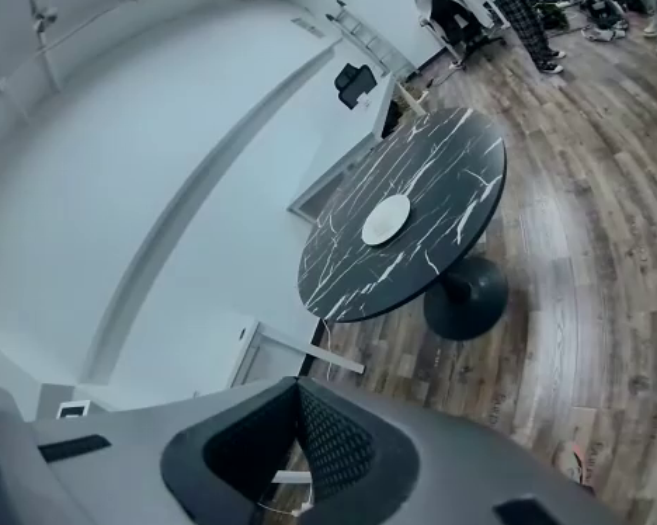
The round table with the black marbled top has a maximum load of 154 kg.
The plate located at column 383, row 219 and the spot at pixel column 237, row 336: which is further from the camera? spot at pixel column 237, row 336
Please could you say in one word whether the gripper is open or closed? Unclear.
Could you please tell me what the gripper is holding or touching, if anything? The gripper does not appear to be holding or touching anything.
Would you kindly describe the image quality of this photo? Slightly blurry, with wide-angle distortion.
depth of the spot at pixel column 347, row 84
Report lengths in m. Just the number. 1.99
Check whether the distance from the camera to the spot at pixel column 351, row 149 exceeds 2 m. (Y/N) N
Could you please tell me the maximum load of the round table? 154 kg.
